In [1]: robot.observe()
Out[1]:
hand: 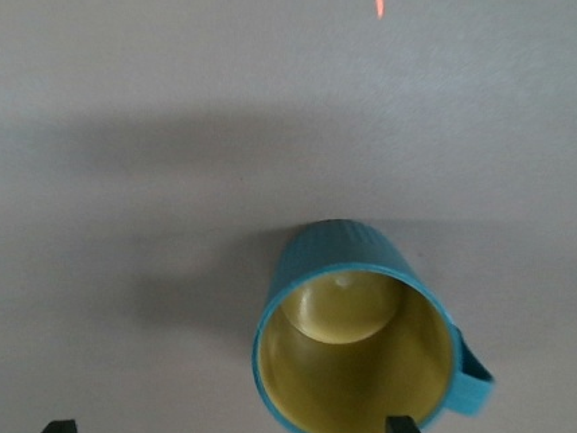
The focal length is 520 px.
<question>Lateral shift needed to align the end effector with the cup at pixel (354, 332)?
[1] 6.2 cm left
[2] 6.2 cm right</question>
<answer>2</answer>
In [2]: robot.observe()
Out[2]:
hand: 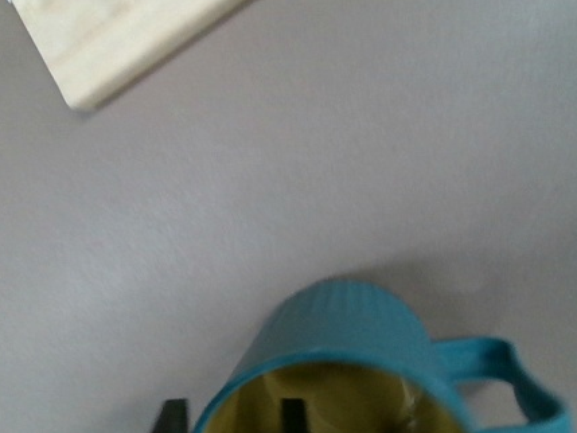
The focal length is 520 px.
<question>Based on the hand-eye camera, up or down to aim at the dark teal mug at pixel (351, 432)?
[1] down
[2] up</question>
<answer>1</answer>
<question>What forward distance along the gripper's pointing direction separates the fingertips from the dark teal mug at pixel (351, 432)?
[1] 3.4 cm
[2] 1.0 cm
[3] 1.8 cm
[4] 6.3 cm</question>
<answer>4</answer>
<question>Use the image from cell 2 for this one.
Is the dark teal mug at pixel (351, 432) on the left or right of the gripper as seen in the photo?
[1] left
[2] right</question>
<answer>2</answer>
